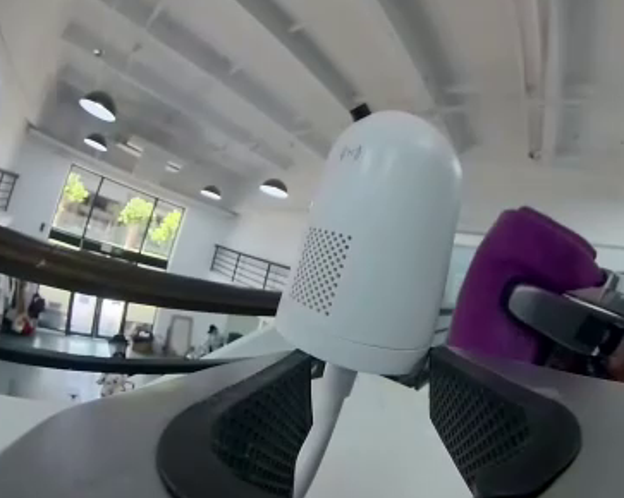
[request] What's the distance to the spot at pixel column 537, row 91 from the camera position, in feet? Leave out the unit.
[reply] 6.0
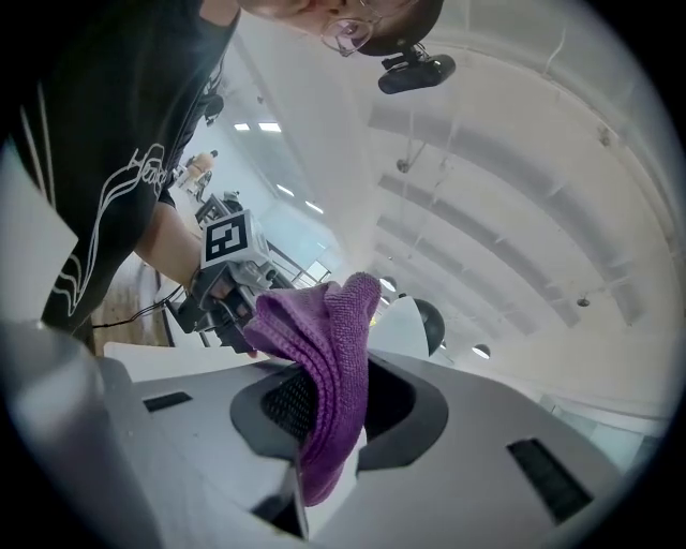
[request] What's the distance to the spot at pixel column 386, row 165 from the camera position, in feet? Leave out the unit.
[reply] 10.2
